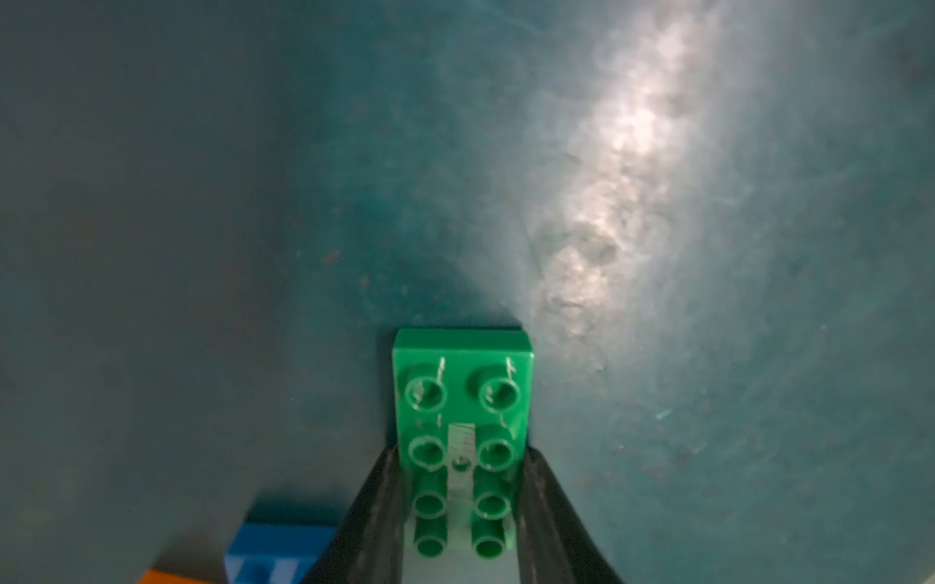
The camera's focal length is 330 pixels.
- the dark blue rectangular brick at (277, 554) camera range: 10cm
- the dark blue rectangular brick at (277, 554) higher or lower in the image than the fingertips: lower
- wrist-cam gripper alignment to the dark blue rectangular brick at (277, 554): left 5cm and down 2cm
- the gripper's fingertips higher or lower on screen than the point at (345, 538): higher
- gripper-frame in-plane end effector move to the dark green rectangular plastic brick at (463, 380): left 0cm and up 4cm
